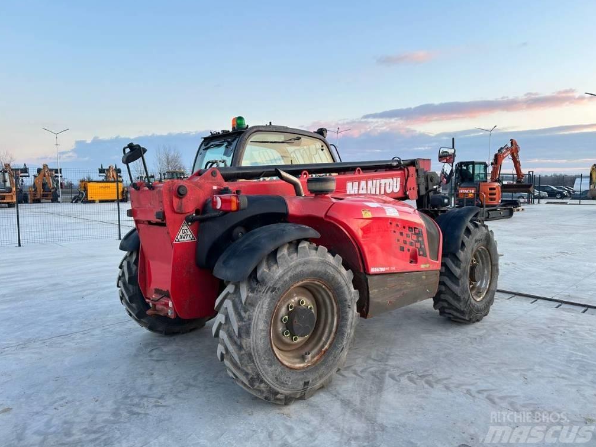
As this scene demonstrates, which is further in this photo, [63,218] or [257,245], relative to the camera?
[63,218]

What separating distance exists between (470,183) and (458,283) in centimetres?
1784

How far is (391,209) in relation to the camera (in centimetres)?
391

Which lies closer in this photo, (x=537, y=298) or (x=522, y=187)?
(x=537, y=298)

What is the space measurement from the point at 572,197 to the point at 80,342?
40.6 m

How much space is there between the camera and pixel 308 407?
3060mm

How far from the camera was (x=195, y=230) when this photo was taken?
333 centimetres

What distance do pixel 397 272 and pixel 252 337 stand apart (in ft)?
5.26

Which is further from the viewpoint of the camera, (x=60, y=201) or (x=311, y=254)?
(x=60, y=201)

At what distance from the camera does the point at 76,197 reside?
123 feet

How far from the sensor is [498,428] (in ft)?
9.00

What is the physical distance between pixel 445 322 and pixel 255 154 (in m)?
2.81

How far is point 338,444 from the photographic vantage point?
2604mm

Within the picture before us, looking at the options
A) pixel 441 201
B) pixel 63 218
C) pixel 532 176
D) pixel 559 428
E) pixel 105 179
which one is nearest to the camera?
pixel 559 428

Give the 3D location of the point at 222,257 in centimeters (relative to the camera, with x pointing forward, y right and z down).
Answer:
(303, -53, 24)

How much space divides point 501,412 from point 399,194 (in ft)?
9.44

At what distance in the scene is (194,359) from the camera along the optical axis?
3.93 m

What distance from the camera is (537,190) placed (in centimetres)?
3837

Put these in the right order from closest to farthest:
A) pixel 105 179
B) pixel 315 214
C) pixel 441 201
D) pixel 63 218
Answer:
1. pixel 315 214
2. pixel 441 201
3. pixel 63 218
4. pixel 105 179

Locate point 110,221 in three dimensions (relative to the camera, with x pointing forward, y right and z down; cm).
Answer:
(1821, -787, -10)

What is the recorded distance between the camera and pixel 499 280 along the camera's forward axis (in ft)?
22.2

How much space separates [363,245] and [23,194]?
3954 cm

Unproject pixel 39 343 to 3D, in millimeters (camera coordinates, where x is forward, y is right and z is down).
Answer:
(4378, -2606, 1211)
